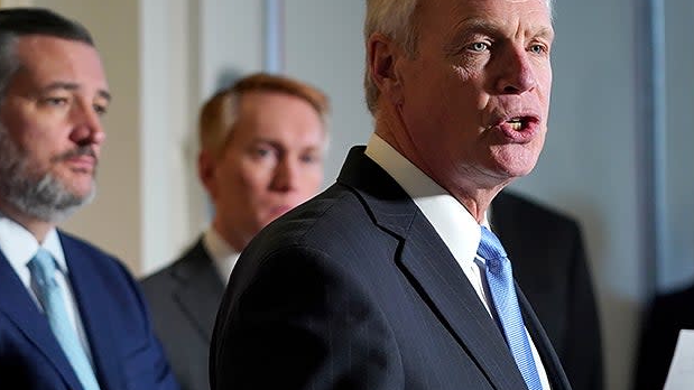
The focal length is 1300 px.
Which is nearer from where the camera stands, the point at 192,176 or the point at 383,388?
the point at 383,388

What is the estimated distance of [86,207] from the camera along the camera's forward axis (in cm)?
350

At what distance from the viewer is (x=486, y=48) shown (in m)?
1.60

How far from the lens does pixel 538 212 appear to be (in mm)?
4005

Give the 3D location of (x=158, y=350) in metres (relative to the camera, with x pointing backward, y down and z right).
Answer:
(-2.57, 0.31, -0.37)

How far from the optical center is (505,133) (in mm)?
1569

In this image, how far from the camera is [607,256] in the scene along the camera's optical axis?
4827 millimetres

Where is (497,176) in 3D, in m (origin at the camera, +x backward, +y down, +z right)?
(-1.60, -0.02, 0.18)

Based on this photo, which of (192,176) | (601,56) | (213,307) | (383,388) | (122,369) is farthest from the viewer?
(601,56)

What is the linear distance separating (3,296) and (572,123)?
262 centimetres

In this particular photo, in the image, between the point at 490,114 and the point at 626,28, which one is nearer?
the point at 490,114

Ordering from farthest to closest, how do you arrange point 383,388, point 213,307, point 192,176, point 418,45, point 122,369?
point 192,176 → point 213,307 → point 122,369 → point 418,45 → point 383,388

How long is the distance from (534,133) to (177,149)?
7.25 feet

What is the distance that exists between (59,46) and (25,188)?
0.30 metres

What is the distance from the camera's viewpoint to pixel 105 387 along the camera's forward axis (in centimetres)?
229

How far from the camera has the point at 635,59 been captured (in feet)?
15.4

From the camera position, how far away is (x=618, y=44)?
4.54m

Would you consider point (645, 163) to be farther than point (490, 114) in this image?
Yes

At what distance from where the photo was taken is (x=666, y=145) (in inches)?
194

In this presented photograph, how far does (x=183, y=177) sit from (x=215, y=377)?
2.21 meters

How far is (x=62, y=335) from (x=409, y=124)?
0.93 m

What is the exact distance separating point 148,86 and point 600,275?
205 cm

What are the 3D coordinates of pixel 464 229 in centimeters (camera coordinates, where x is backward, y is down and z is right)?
(-164, 4, 15)
